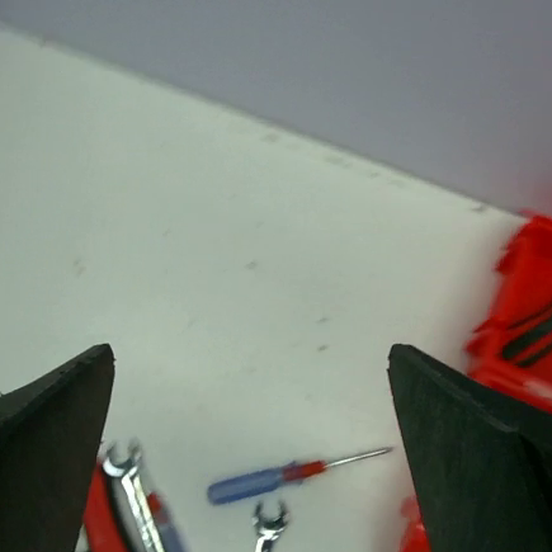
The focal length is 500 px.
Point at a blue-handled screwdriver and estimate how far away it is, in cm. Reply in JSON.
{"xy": [236, 489], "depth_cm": 41.7}
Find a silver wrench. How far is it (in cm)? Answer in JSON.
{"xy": [269, 528], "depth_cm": 41.4}
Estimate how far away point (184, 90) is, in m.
0.55
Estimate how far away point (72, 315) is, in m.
0.48
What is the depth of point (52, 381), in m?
0.11
